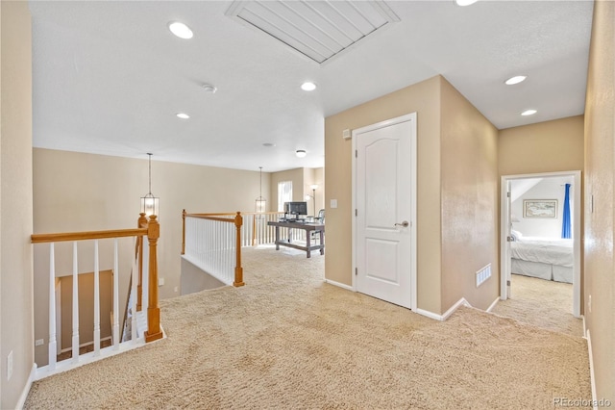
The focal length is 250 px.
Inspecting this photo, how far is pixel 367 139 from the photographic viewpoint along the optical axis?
3025mm

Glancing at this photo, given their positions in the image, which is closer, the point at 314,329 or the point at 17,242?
the point at 17,242

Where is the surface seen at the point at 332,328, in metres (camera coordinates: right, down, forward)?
(0.22, 1.11, 2.25)

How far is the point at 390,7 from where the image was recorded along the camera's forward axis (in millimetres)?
1575

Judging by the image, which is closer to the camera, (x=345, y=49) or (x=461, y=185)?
(x=345, y=49)

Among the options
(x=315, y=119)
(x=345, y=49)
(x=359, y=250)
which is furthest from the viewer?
(x=315, y=119)

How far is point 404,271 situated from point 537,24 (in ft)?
7.38

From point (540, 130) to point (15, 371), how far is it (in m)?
5.85

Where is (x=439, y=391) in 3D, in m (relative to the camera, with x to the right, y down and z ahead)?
(0.80, 1.13, 1.52)

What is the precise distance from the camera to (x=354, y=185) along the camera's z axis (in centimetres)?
319

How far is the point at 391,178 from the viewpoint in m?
2.80

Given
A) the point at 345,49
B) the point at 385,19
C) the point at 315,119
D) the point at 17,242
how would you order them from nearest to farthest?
the point at 17,242 < the point at 385,19 < the point at 345,49 < the point at 315,119

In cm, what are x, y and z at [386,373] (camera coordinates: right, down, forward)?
(53, 112, 167)

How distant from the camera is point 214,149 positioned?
5512 mm

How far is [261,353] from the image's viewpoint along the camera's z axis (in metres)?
1.88

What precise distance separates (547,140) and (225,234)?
16.3 ft

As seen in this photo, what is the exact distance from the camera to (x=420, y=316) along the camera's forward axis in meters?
2.50

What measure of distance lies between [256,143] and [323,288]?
3.16 m

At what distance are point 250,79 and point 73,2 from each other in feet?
4.24

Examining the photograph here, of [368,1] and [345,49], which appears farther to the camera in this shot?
[345,49]

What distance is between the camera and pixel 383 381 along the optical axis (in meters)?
1.60

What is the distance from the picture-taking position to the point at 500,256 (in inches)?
160

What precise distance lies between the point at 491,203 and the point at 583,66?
196 centimetres
